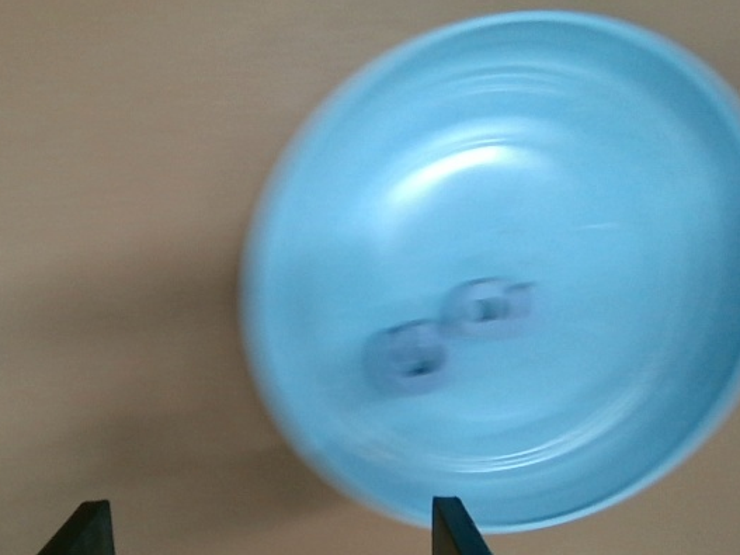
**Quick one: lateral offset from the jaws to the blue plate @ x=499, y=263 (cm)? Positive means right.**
8.8

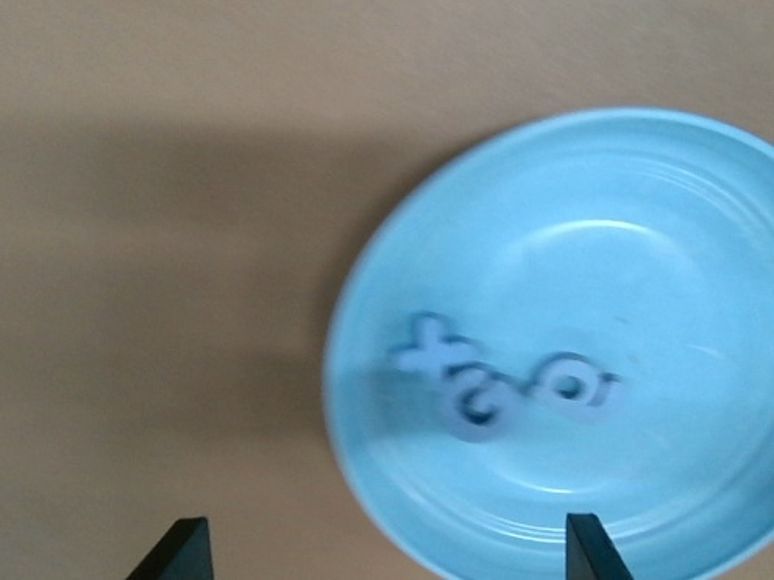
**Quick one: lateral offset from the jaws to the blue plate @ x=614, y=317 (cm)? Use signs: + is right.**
8.2

